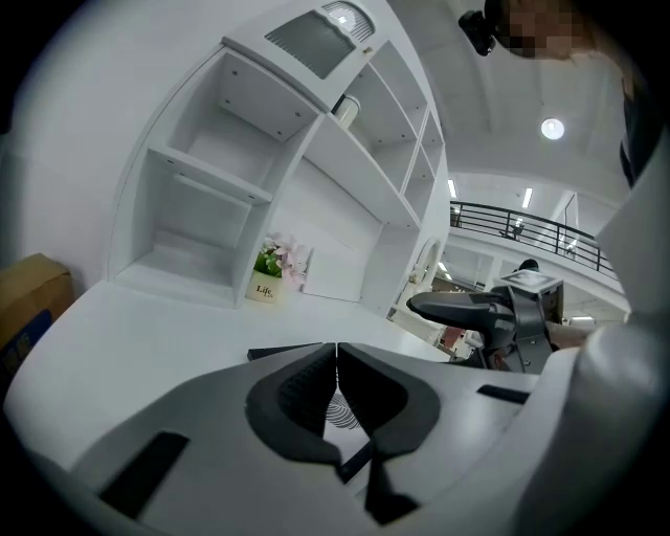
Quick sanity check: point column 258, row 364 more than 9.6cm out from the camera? No
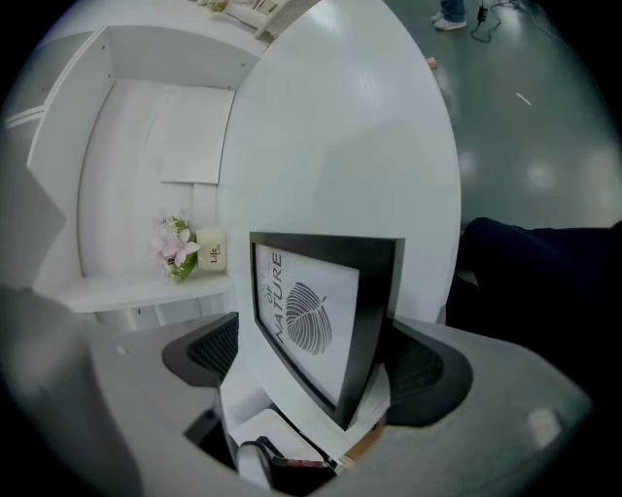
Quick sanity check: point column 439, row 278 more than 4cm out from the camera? Yes
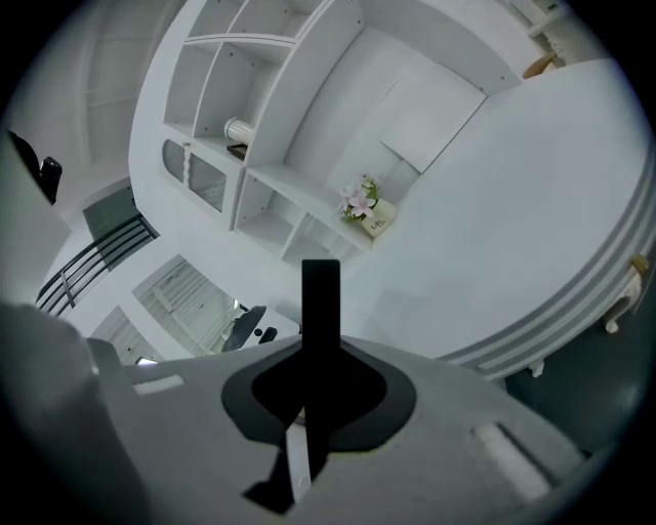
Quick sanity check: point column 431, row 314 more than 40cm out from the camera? No
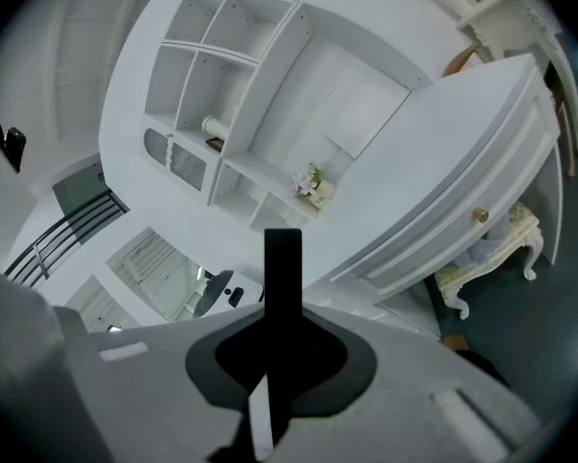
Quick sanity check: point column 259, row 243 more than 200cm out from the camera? No
